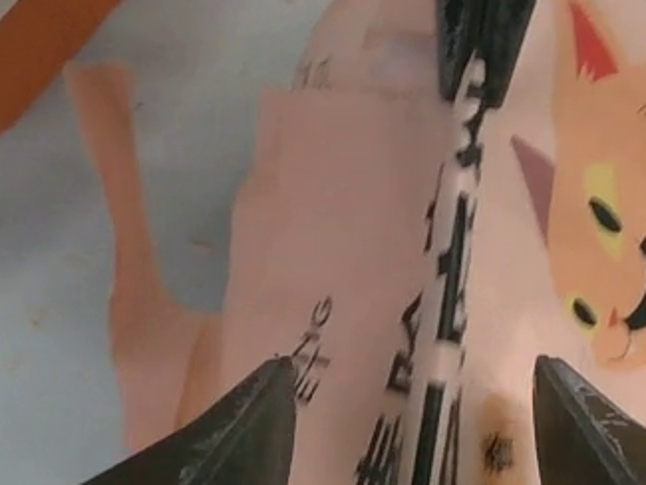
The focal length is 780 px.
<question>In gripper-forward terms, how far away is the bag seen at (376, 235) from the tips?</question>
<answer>Measured along the approach axis, the fingertips are short of the bag seen at (376, 235) by 3.3 cm.</answer>
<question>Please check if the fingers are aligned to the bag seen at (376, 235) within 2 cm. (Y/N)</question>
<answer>Y</answer>
